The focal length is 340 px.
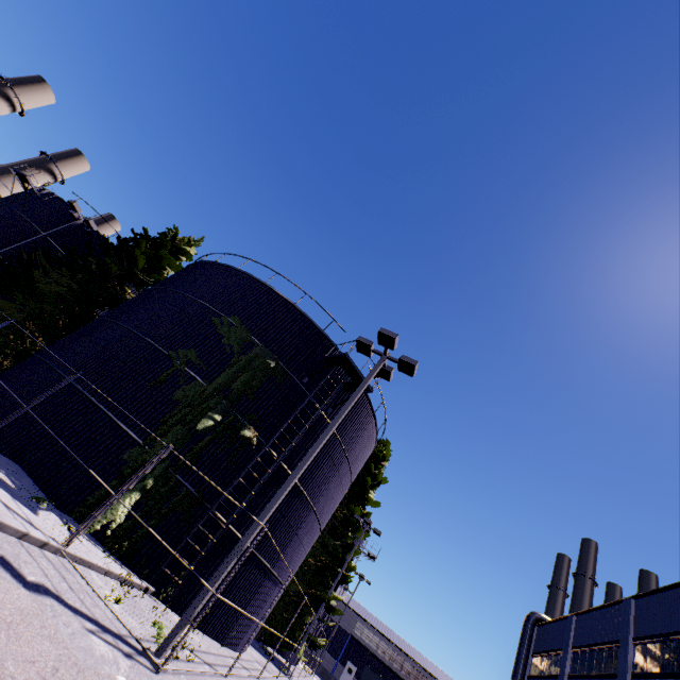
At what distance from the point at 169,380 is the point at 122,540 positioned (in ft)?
18.7

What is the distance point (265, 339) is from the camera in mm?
16438

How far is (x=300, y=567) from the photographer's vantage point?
2502 centimetres

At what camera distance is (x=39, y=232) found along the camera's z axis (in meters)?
25.1

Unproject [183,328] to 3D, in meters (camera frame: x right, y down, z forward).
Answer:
(-7.26, -0.52, 15.75)

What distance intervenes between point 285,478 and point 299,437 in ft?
6.18

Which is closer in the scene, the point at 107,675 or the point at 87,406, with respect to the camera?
the point at 107,675

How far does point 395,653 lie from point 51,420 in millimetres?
59073

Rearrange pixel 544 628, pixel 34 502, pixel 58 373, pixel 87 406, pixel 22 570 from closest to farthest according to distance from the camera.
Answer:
pixel 22 570 → pixel 34 502 → pixel 87 406 → pixel 58 373 → pixel 544 628

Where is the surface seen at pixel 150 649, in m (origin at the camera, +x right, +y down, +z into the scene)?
(-3.77, 6.15, 6.75)

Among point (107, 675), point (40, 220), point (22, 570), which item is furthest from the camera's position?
point (40, 220)

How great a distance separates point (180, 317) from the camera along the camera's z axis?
639 inches

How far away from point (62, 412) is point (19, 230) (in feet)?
67.5

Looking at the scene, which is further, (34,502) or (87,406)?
(87,406)

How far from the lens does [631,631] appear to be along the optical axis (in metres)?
20.7

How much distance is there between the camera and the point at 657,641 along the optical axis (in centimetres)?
1870

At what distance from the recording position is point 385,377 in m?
13.3

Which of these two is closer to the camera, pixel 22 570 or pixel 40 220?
pixel 22 570

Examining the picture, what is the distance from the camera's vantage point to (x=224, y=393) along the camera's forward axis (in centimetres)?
1456

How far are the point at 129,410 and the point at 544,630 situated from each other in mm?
40522

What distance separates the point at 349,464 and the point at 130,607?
11888mm

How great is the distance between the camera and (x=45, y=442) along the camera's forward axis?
1190 centimetres

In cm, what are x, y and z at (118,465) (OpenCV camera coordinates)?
(-786, 447, 1206)
